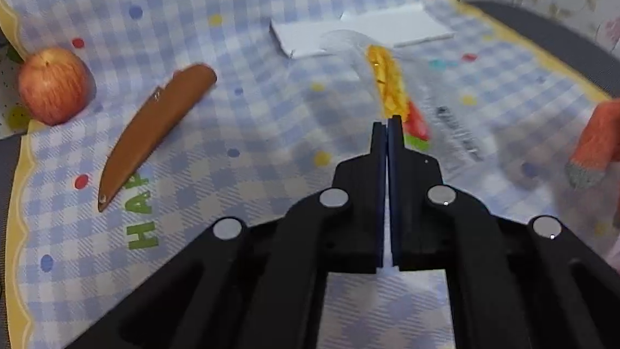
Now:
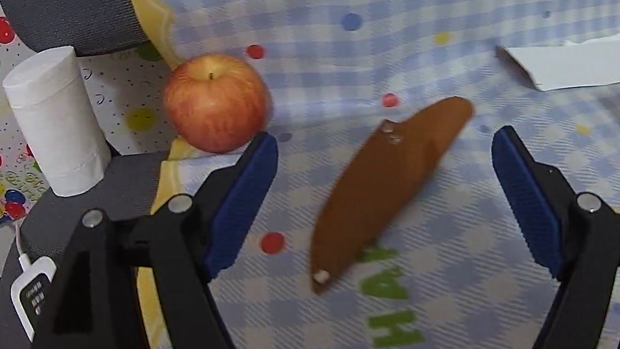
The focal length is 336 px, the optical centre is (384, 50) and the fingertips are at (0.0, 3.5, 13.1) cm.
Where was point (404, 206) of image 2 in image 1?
[156, 148]
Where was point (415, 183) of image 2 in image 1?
[161, 131]
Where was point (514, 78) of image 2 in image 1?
[277, 49]
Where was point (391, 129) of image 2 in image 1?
[158, 94]
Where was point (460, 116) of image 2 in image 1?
[204, 80]
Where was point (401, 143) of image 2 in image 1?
[158, 104]
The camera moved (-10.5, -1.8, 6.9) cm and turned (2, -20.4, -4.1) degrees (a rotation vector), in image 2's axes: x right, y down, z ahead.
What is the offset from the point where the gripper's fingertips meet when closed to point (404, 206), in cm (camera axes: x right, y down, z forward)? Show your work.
Match in image 1: (156, 148)
Lens distortion: too large to triangulate
Estimated depth ≈ 17.6 cm
Right of the camera ≈ 1.1 cm
Down from the camera ≈ 8.9 cm
Offset = (right, down, depth) - fingertips = (1.1, 8.9, 17.6) - (0.0, 3.5, 13.1) = (1.1, 5.4, 4.5) cm
Is that point where the fingertips would close? no
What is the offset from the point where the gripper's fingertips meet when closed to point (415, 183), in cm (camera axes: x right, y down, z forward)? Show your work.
Match in image 1: (161, 131)
Lens distortion: too large to triangulate
Estimated depth ≈ 18.3 cm
Right of the camera ≈ 1.8 cm
Down from the camera ≈ 7.7 cm
Offset = (right, down, depth) - fingertips = (1.8, 7.7, 18.3) - (0.0, 3.5, 13.1) = (1.8, 4.2, 5.2) cm
Is that point where the fingertips would close? no
